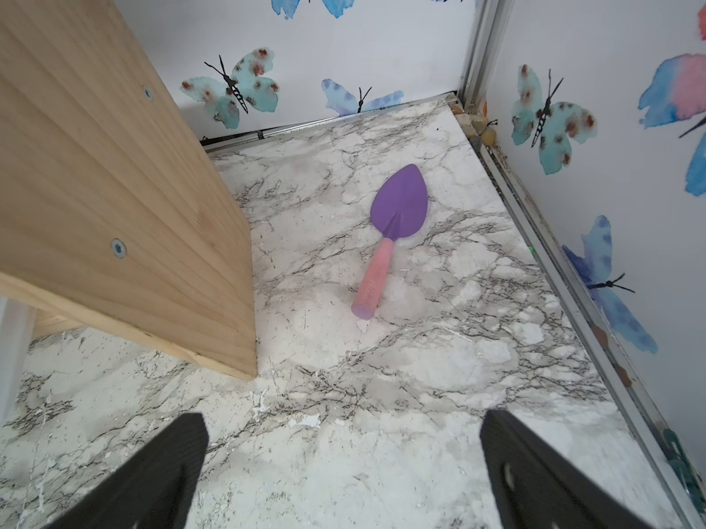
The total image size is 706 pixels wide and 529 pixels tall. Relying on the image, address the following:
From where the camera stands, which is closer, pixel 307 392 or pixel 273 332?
pixel 307 392

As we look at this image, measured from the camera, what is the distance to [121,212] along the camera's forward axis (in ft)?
0.520

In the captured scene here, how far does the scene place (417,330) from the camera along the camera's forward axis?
1.093ft

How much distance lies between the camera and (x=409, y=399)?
30.4 centimetres

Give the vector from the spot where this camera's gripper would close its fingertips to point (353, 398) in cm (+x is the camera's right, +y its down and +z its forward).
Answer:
(0.5, 7.9, 21.1)

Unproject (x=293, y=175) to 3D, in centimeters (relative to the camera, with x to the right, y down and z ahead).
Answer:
(-9.2, -12.7, 44.5)

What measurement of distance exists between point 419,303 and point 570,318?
0.530 ft

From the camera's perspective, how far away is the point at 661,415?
317 mm

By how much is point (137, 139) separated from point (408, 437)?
0.319 meters

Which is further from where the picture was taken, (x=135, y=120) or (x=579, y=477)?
(x=135, y=120)

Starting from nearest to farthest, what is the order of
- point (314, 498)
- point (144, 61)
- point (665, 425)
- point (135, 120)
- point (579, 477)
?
1. point (579, 477)
2. point (135, 120)
3. point (144, 61)
4. point (314, 498)
5. point (665, 425)

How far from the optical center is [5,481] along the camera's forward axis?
0.287m

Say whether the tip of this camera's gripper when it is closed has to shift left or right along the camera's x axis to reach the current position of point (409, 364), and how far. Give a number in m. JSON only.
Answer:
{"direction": "right", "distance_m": 0.064}

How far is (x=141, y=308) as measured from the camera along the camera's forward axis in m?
0.160

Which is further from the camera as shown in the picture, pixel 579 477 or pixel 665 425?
pixel 665 425

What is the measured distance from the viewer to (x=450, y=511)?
10.38 inches

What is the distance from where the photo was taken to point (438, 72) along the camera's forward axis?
49.5cm

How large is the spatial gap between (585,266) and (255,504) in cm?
44.4

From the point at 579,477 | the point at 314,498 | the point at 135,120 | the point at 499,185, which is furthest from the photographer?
the point at 499,185

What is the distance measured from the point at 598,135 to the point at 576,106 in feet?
0.142

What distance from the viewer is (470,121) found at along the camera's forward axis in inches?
19.11

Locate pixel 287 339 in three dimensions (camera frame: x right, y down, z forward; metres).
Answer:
(-0.076, 0.080, 0.337)

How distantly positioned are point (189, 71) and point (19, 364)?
44.2 centimetres

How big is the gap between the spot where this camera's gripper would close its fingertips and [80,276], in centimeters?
13.0

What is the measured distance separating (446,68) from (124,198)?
0.506 metres

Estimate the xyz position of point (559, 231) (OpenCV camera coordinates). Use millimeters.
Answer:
(273, -41, 412)

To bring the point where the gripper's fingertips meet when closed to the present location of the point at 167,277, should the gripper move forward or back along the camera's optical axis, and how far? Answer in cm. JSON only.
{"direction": "forward", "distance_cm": 9.5}
